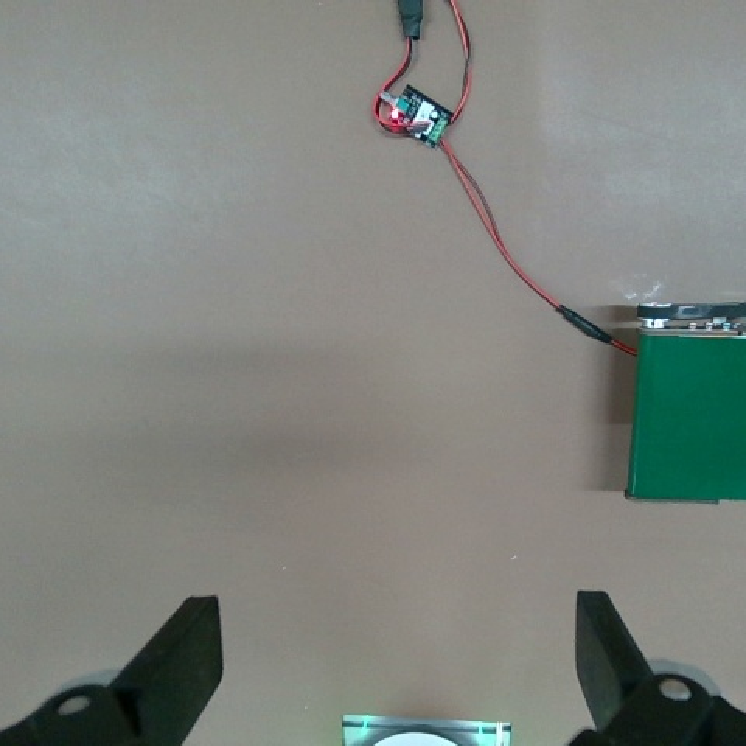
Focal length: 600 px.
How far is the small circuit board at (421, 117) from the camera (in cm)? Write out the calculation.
Physical size ≈ 5.0 cm
Opposite edges: (396, 101), (444, 131)
Size in the image = sqrt((444 - 396)^2 + (131 - 101)^2) = 57 px
Distance from the camera = focal length * physical size / size in the image = 600 * 5.0 / 57 = 52.6 cm
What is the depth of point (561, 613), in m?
0.65
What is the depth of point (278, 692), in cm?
69.1
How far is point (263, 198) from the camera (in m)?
0.57
